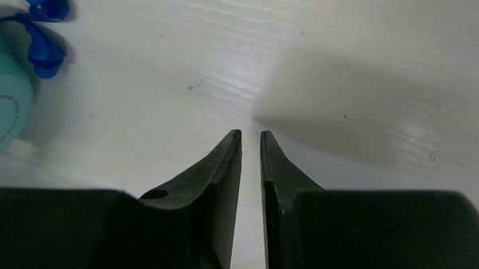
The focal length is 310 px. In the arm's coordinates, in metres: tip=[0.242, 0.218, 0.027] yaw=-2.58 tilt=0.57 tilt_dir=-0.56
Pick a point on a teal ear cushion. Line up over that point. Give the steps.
Teal ear cushion: pixel (17, 88)
Spot straight below the gripper: (258, 125)
Error right in the picture: about -0.132 m
Error up in the picture: about 0.016 m
Picture right, in the arm's axes = (cos(yaw), sin(yaw)) = (cos(-2.58), sin(-2.58)) = (-0.846, -0.533)
Picture up, in the arm's axes = (-sin(yaw), cos(yaw)) = (0.533, -0.846)
Move = error right * picture right + error up * picture up = -0.132 * (-0.846, -0.533) + 0.016 * (0.533, -0.846) = (0.120, 0.057) m
New position = tip + move = (0.242, 0.218) + (0.120, 0.057) = (0.362, 0.275) m
Distance to move = sqrt(0.120^2 + 0.057^2) = 0.133 m
Lined up to begin with (within 0.02 m)? 0.133 >= 0.02, so no
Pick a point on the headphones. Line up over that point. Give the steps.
Headphones: pixel (49, 5)
Spot straight below the gripper: (258, 125)
Error right in the picture: about -0.106 m
Error up in the picture: about 0.060 m
Picture right, in the arm's axes = (cos(yaw), sin(yaw)) = (cos(-2.58), sin(-2.58)) = (-0.846, -0.533)
Picture up, in the arm's axes = (-sin(yaw), cos(yaw)) = (0.533, -0.846)
Move = error right * picture right + error up * picture up = -0.106 * (-0.846, -0.533) + 0.060 * (0.533, -0.846) = (0.122, 0.006) m
New position = tip + move = (0.242, 0.218) + (0.122, 0.006) = (0.364, 0.224) m
Distance to move = sqrt(0.122^2 + 0.006^2) = 0.122 m
Lined up to begin with (within 0.02 m)? 0.122 >= 0.02, so no
